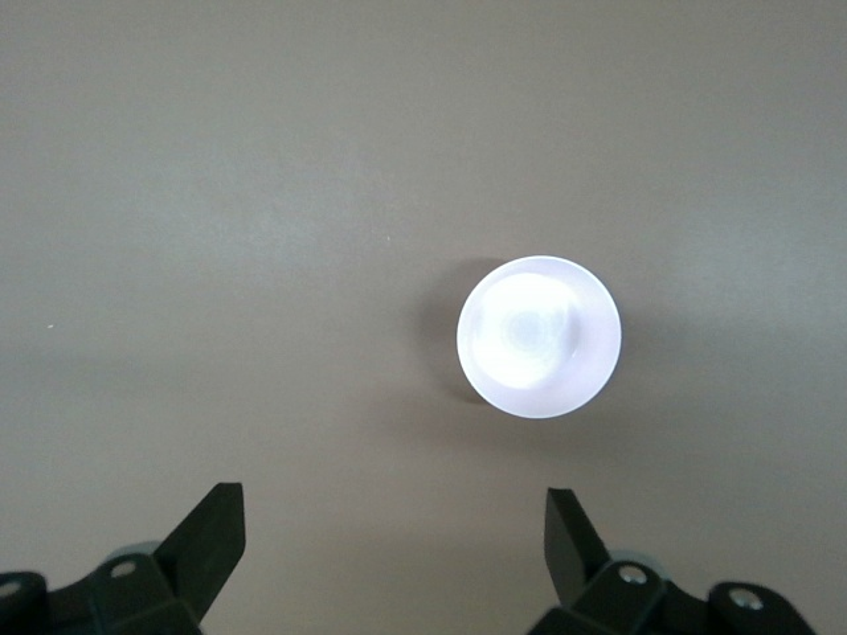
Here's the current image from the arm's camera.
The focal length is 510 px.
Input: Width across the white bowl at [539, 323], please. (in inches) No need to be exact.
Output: approximately 5 inches
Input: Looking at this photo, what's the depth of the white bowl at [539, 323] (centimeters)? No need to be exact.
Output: approximately 41 centimeters
